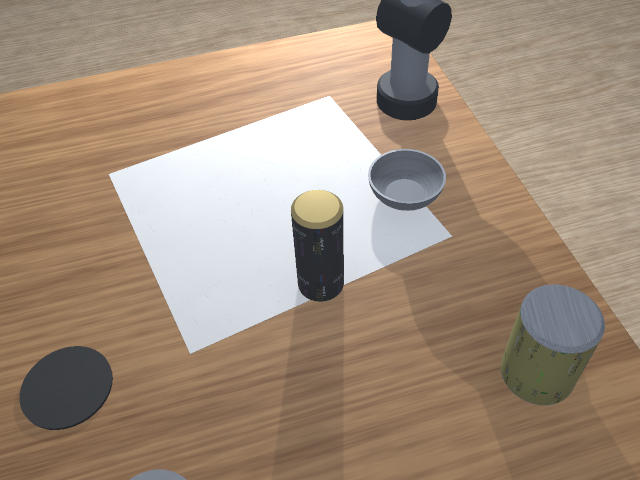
When the spot at 534,310 and the bowl near 406,179 are compared by distance to the camera, the closer is the spot at 534,310.
When the coaster near 66,388 and the spot at 571,195 are compared by distance to the camera, the closer is the coaster near 66,388.
When the spot at 50,398 and the spot at 489,30 are compared by distance to the camera, the closer is the spot at 50,398.
When the spot at 503,263 and the can near 318,244 are compared by distance to the camera, the closer is the can near 318,244.
Measured from the camera, the spot at 305,285 is 72.4cm away.
The estimated distance from the bowl near 406,179 to the coaster near 66,388 is 47.7cm.
The distance from the camera to the spot at 124,369 is 69.6cm.
The direct distance between the can near 318,244 and the spot at 534,310 works out to 21.5cm.
